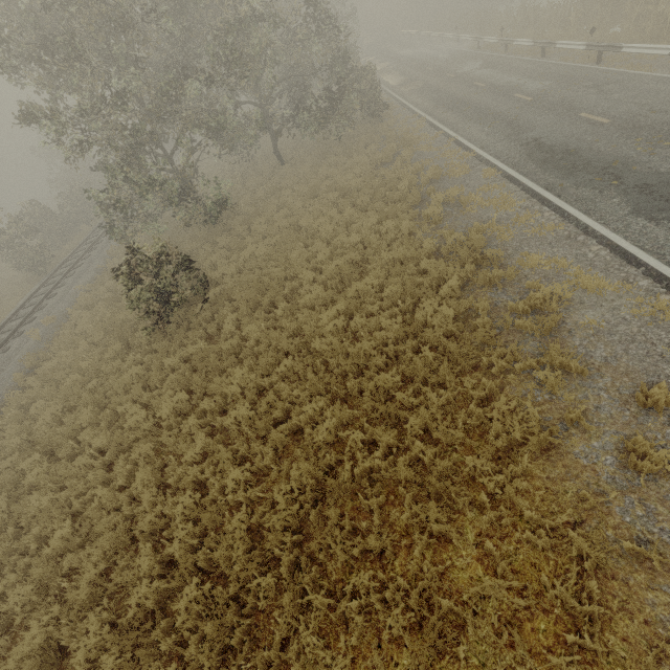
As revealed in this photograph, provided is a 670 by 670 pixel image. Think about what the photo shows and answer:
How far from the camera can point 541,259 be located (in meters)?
8.46

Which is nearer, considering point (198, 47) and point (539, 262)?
point (539, 262)

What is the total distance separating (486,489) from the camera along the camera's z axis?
550cm

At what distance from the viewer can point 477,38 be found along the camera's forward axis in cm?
2655

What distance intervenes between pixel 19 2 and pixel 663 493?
820 inches

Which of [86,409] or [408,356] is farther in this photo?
[86,409]

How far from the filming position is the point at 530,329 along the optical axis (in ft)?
23.3

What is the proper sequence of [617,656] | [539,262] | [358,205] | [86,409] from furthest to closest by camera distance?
1. [358,205]
2. [86,409]
3. [539,262]
4. [617,656]

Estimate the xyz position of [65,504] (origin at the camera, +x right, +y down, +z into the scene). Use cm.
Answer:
(-639, 401, 794)

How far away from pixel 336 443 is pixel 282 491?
56.6 inches

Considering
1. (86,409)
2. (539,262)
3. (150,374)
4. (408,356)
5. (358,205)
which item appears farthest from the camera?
(358,205)

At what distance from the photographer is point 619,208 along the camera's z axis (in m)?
8.49

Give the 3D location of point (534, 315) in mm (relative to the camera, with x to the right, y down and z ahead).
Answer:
(4372, -425, 7344)

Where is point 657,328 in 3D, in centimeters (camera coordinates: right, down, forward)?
(600, -13, 623)

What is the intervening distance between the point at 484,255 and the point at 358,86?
17127 mm

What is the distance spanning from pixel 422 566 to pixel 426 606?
1.60ft

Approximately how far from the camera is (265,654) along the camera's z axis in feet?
15.6

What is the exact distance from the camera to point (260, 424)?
24.3ft

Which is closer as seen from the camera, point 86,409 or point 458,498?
point 458,498

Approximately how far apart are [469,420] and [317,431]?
303 centimetres

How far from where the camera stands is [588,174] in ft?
32.5

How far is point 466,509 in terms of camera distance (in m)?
5.22
